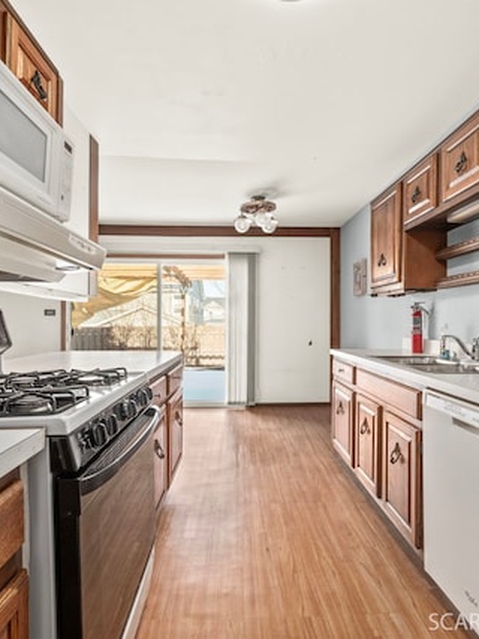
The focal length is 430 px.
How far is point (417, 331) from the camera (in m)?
3.059
